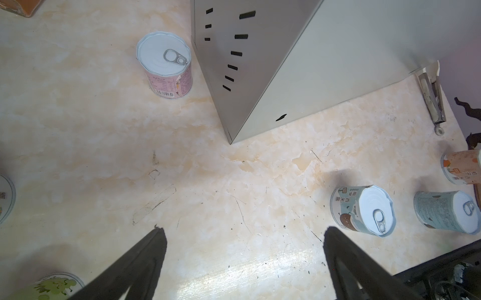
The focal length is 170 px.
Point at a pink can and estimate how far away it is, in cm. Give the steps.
Pixel: (164, 56)
Endpoints: (143, 66), (190, 64)
Apparent span = √((190 − 143)² + (66 − 64)²) = 47 px
Real span ≈ 6.5 cm
Distance from the camera = focal length × real span ÷ apparent span = 170 × 6.5 ÷ 47 = 23.5 cm
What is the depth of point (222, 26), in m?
0.184
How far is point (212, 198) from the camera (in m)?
0.271
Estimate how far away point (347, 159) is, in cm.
35.8
